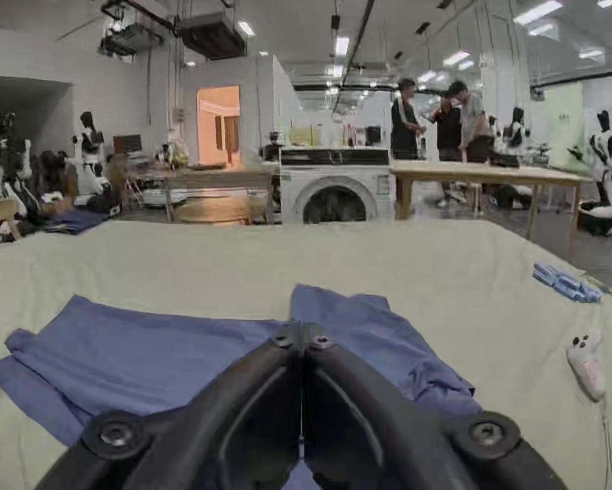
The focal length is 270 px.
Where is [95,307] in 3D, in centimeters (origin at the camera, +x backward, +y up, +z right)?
(-41.2, -13.7, -40.6)

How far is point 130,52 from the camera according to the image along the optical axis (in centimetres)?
409.4

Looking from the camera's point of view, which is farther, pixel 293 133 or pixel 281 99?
pixel 293 133

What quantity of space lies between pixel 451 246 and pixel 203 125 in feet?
22.174

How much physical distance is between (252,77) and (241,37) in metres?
1.017

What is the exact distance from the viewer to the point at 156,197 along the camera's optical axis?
3.482 meters

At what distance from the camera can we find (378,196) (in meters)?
1.377

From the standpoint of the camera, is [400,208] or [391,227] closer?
[391,227]

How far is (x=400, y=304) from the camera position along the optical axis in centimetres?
48.5

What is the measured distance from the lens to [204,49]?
14.539 ft

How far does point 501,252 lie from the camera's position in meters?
0.666

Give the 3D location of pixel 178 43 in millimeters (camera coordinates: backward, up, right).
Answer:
(-4697, 4738, -3120)

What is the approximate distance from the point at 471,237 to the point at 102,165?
4.355m

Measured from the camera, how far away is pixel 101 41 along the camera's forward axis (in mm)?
3380

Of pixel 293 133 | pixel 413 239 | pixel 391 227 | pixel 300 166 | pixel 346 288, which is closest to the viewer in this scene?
pixel 346 288

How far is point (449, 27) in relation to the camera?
16.416ft

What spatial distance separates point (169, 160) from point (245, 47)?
5.253m

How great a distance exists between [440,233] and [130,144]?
5818 millimetres

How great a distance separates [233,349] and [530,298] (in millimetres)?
584

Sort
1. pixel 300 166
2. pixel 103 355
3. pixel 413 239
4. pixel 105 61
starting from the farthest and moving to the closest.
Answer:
pixel 105 61 → pixel 300 166 → pixel 413 239 → pixel 103 355

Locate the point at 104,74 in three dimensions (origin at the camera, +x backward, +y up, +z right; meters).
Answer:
(-3.634, 3.294, -4.156)

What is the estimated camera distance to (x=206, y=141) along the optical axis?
6.153 m
